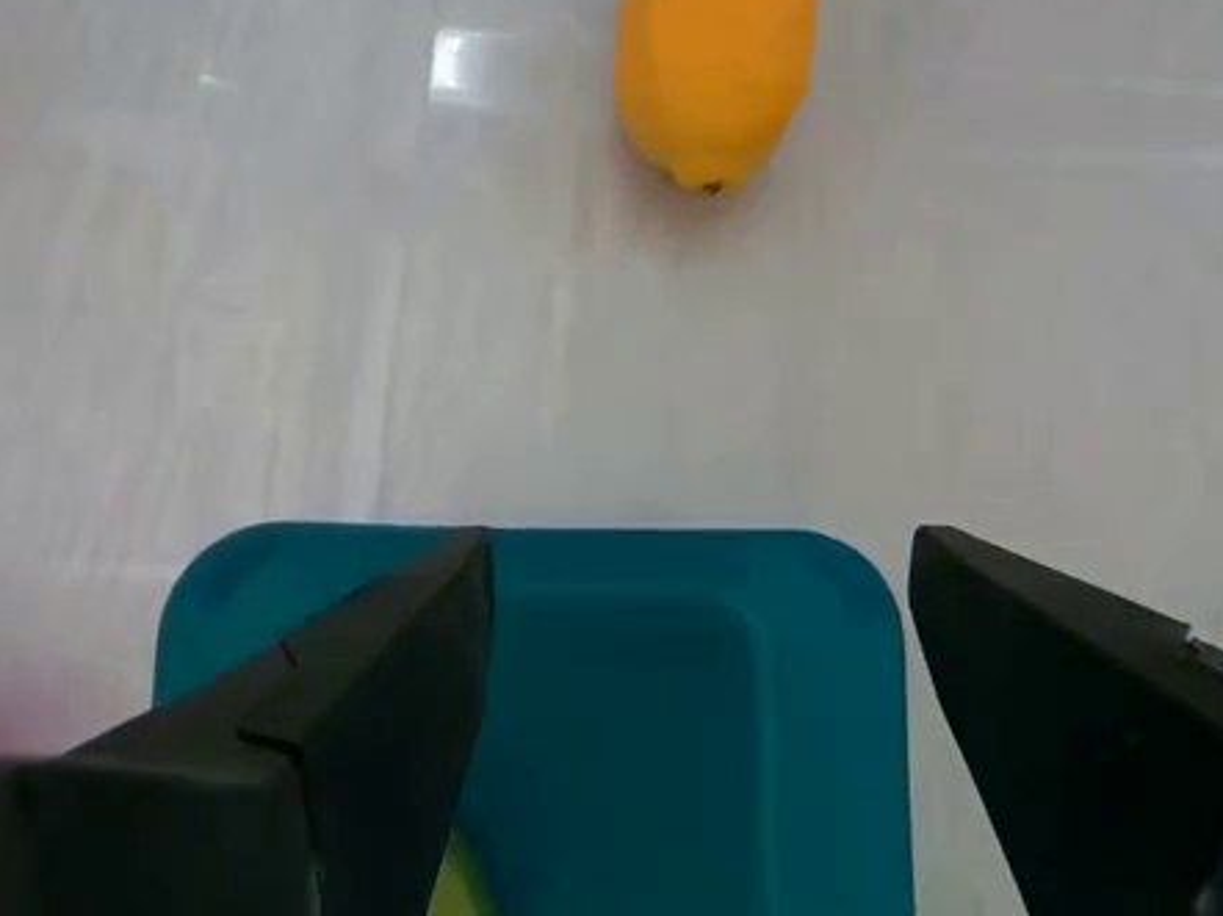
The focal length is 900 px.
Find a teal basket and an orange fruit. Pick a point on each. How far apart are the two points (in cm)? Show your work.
Teal basket: pixel (670, 723), depth ≈ 21.3 cm
Orange fruit: pixel (715, 45), depth ≈ 20.1 cm
Gap in the image plane ≈ 15.6 cm
Depth gap = 21.3 - 20.1 = 1.2 cm
Straight-line distance = √(gap in the image plane² + depth gap²) = √(15.6² + 1.2²) = 15.6 cm
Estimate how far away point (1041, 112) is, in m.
0.258
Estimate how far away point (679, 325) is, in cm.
23.5
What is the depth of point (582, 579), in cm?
21.5
